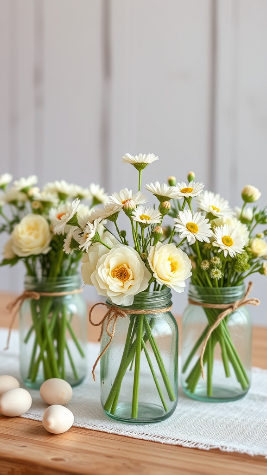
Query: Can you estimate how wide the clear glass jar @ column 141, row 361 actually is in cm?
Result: 9.9
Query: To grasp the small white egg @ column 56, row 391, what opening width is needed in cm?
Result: 3.6
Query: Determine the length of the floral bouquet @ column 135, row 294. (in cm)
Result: 34.5
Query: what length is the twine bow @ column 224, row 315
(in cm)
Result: 13.7
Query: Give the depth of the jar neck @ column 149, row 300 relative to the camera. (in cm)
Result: 96.5
